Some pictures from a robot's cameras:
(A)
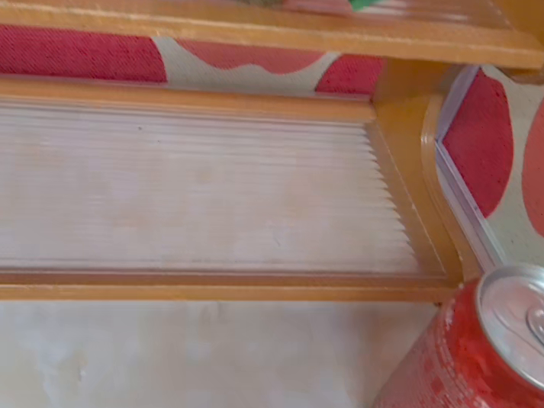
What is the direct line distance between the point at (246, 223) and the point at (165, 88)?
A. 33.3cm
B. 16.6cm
B.
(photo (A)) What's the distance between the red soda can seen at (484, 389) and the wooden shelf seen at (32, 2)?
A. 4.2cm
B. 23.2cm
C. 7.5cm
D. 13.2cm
B.
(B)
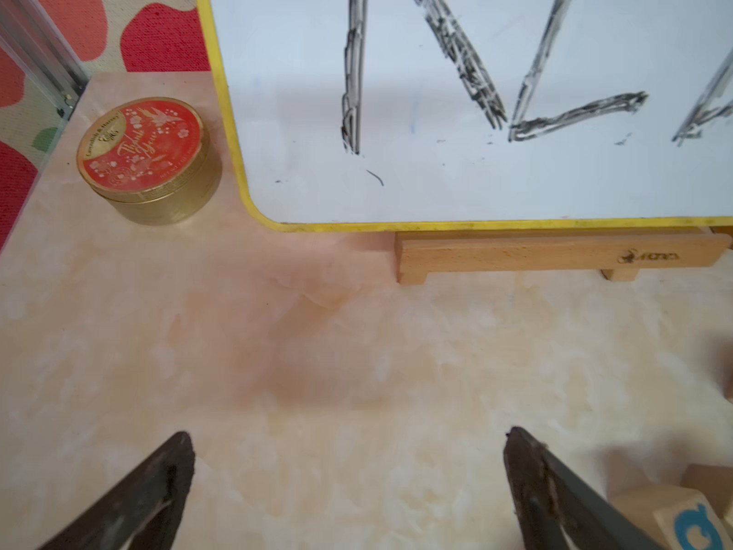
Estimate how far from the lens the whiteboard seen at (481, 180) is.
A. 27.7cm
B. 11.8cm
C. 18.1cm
C.
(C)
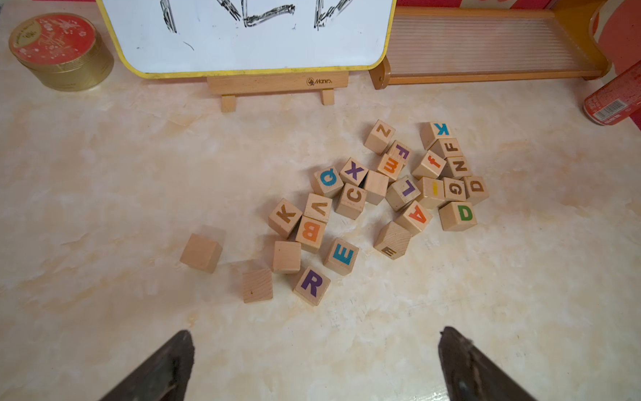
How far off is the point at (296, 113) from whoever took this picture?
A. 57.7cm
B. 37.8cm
B.
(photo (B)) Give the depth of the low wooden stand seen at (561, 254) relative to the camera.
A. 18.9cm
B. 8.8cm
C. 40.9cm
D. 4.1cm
A.
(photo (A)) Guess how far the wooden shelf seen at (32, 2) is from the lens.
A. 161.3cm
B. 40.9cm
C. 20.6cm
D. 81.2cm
C.
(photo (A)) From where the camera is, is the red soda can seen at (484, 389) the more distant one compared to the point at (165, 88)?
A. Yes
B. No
B.
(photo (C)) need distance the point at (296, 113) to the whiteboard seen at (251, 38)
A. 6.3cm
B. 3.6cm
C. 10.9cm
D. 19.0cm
C.
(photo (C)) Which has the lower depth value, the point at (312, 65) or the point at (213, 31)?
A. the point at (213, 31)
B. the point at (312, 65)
A.
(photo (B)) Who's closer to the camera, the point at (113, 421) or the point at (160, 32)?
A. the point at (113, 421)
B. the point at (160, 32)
A.
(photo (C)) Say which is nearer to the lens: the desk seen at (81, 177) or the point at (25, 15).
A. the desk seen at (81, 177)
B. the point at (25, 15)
A.
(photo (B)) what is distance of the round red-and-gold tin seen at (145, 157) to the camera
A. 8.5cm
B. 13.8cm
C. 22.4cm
C.
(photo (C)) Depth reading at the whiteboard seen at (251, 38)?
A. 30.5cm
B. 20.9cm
A.
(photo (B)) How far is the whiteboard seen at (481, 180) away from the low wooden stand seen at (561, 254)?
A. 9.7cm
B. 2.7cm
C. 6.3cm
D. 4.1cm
C.
